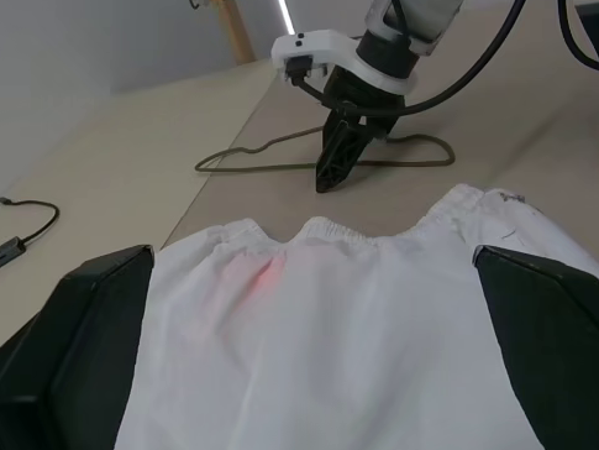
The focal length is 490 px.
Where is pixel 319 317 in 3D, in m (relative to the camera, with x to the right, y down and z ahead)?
(0.011, 0.053, 0.277)

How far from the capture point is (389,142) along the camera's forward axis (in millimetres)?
463

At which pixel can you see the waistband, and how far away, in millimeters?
(327, 230), 338 millimeters

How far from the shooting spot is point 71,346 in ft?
0.205

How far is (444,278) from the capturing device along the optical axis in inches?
11.25

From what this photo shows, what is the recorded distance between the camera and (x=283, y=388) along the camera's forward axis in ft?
0.813

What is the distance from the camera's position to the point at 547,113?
0.424 meters

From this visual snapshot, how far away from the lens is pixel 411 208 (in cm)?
37.7

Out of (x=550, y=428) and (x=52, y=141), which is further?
(x=52, y=141)

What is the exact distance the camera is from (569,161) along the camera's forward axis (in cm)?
36.5

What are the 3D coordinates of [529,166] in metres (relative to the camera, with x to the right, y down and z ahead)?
(0.172, -0.044, 0.376)

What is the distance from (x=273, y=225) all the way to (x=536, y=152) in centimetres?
21.4

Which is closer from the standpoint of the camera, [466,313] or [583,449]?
[583,449]

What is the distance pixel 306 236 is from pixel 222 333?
0.290 feet

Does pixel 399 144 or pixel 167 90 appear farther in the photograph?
pixel 167 90

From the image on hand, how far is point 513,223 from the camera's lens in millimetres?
292

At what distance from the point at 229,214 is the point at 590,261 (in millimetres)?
289

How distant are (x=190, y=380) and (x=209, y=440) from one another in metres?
0.046
